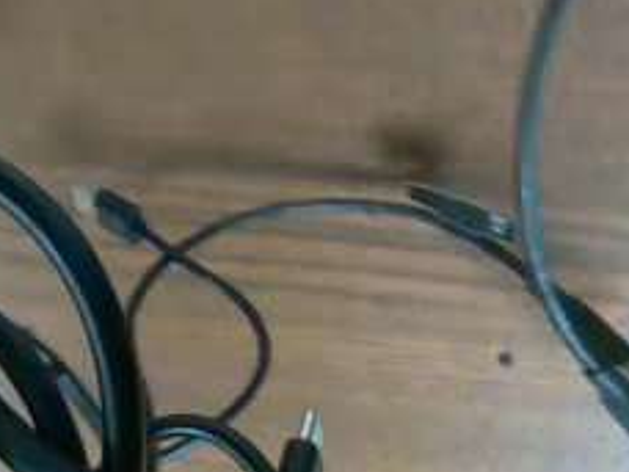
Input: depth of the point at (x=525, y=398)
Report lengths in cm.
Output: 31.6
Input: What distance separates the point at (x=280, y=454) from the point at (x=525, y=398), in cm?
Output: 8.4
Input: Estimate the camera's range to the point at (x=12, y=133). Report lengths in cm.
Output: 32.4
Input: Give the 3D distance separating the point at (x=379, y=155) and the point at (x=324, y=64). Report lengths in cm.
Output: 3.5
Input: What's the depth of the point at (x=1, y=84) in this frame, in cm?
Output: 32.2
